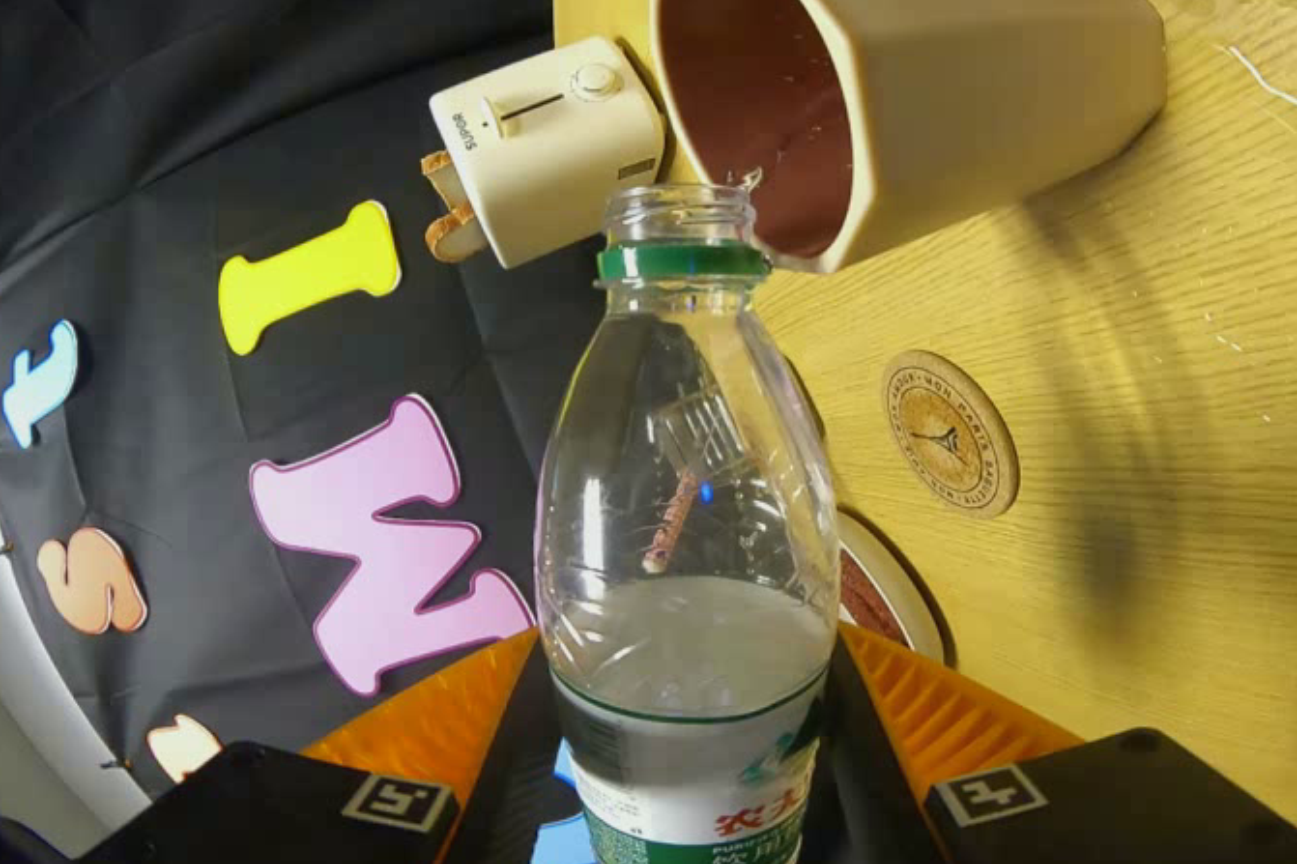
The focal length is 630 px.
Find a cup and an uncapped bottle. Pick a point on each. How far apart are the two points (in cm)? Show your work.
Cup: at (934, 89), depth ≈ 9.9 cm
Uncapped bottle: at (687, 563), depth ≈ 10.3 cm
Difference in the image plane ≈ 10.6 cm
Depth difference = 10.3 − 9.9 = 0.4 cm
Distance = √(difference in the image plane² + depth difference²) = √(10.6² + 0.4²) = 10.6 cm
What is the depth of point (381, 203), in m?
0.748
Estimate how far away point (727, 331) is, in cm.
11.2
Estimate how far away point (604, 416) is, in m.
0.109
